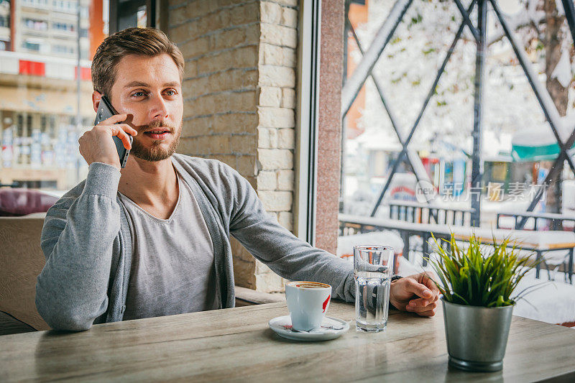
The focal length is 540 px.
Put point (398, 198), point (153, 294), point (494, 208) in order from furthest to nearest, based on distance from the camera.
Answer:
point (398, 198)
point (494, 208)
point (153, 294)

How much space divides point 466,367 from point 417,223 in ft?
4.59

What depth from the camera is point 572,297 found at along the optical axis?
1745 millimetres

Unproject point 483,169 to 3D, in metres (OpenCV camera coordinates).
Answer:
(0.71, -0.08, 1.96)

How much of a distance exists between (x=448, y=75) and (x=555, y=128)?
49 cm

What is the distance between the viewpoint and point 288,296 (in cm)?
102

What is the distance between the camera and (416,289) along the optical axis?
1.19 metres

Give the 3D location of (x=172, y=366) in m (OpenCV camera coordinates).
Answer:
(-0.18, 0.27, 0.83)

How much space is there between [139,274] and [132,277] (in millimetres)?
17

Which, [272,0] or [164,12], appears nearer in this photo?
[272,0]

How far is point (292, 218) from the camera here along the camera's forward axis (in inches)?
94.7

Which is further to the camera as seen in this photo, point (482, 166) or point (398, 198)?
point (398, 198)

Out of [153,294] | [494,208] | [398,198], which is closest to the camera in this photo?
[153,294]

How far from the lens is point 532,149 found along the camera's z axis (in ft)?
5.92

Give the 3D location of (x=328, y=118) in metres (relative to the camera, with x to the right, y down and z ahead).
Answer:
(0.19, -0.34, 2.50)

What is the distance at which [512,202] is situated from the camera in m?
1.86

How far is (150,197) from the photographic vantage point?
1500 millimetres

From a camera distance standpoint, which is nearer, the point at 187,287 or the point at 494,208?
the point at 187,287

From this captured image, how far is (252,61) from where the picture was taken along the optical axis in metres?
2.25

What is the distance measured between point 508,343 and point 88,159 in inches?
38.8

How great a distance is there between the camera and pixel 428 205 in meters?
2.17

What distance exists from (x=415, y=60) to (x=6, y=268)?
67.3 inches

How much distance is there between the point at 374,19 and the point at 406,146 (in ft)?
1.99
